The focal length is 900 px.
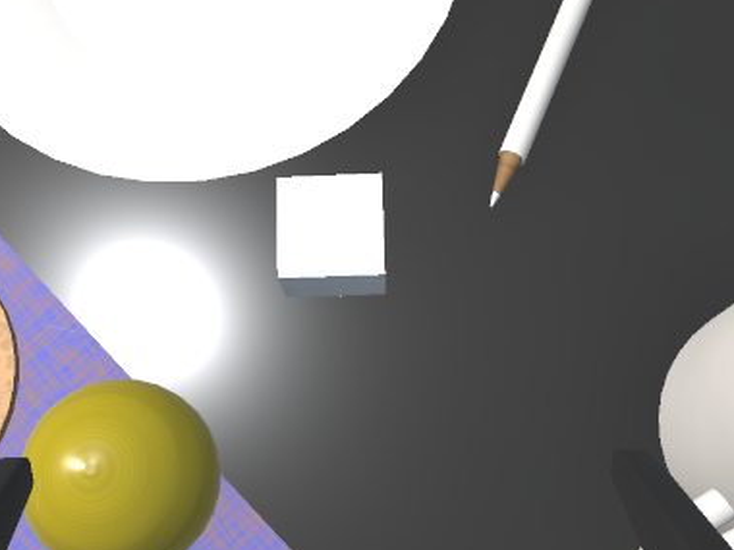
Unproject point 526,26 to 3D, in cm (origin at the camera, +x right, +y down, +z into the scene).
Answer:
(5.5, -8.6, 32.4)

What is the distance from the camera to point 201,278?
301mm

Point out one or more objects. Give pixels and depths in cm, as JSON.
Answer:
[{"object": "plate", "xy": [186, 12], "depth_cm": 32.6}, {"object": "pen", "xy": [549, 66], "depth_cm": 31.0}, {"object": "ball", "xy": [120, 477], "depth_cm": 22.8}, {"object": "block", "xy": [331, 236], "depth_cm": 28.0}]

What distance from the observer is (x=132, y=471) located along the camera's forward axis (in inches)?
9.03

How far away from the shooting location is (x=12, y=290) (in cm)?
30.3

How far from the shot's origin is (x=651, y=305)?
0.965 ft

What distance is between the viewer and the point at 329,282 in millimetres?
283

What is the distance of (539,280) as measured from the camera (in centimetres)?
29.8

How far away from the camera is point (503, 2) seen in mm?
327

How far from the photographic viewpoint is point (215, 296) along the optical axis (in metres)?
0.300
